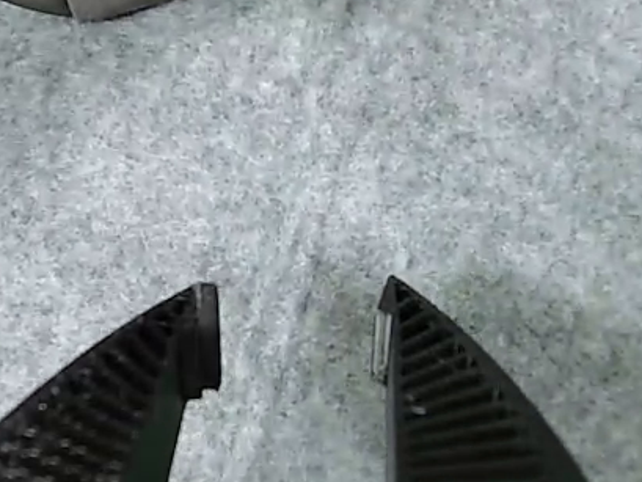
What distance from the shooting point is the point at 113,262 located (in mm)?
158

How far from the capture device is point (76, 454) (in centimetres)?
8.7

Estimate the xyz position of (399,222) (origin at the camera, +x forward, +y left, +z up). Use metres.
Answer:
(0.147, -0.016, 0.004)

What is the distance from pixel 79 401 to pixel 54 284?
7.1 cm

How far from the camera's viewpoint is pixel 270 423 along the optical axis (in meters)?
0.150

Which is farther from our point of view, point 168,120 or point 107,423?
point 168,120

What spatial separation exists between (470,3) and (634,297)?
6.5 cm

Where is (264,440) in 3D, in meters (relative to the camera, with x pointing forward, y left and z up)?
(0.150, 0.012, -0.041)

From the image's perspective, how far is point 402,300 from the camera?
12.8 cm

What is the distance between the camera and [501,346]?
14.2 centimetres

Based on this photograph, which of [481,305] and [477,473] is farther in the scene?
[481,305]

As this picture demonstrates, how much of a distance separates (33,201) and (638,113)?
0.426 feet

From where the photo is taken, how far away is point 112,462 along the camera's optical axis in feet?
0.285

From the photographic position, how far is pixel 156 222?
15.7cm

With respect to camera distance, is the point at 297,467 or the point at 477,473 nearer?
the point at 477,473

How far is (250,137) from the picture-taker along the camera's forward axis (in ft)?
0.509

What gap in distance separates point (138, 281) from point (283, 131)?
0.152 feet

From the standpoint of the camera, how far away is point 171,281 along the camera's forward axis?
6.12 inches

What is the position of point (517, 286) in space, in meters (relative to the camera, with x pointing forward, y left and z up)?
(0.142, -0.037, -0.008)

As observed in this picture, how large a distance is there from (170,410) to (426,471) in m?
0.041

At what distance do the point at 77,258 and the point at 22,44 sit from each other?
0.183ft
